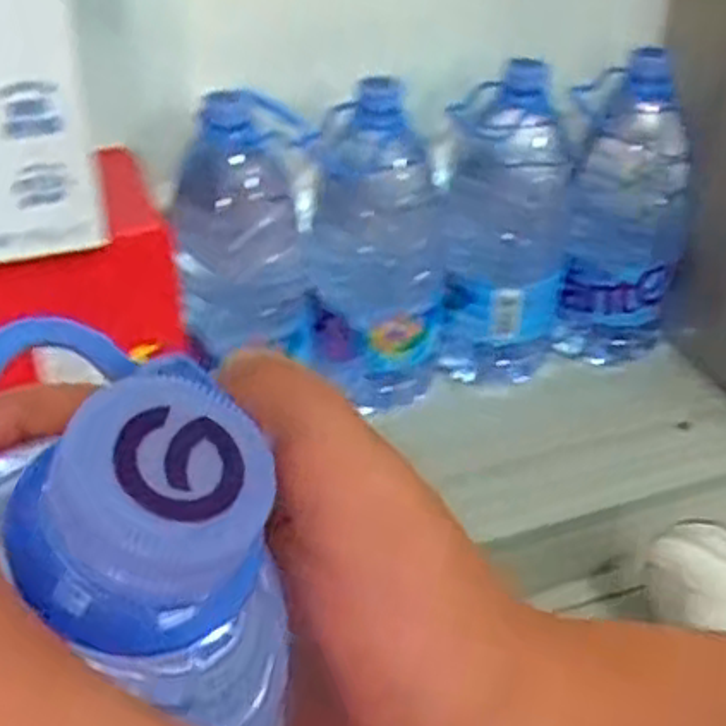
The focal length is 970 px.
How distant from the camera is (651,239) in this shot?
0.76 m

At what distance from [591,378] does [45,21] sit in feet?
1.60

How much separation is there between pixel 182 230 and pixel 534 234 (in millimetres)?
258

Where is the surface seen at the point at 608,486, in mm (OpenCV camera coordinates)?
(174, 88, 685)

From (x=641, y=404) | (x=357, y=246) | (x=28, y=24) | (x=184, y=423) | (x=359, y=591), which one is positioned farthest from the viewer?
(x=641, y=404)

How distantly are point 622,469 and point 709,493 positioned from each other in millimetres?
67

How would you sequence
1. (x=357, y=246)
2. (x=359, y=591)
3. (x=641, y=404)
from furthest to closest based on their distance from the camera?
1. (x=641, y=404)
2. (x=357, y=246)
3. (x=359, y=591)

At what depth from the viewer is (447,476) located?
683 millimetres

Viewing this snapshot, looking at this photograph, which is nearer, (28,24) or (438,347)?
(28,24)

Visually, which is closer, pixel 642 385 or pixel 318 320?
pixel 318 320

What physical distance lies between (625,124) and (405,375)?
0.25m

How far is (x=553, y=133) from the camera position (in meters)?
0.70

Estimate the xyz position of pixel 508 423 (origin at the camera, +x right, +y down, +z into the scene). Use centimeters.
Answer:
(10.9, 4.5, 72.1)

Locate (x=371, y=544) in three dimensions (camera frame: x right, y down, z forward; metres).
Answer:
(0.002, 0.033, 0.174)

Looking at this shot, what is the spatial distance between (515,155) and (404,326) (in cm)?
15.0

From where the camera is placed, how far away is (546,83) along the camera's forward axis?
0.66 metres

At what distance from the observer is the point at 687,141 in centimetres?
73.0

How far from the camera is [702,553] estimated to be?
609mm

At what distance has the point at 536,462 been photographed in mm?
699

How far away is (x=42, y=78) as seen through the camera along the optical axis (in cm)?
48.5

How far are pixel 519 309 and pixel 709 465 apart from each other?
180 millimetres

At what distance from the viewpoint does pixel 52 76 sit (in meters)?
0.49

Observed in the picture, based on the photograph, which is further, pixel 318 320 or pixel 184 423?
pixel 318 320
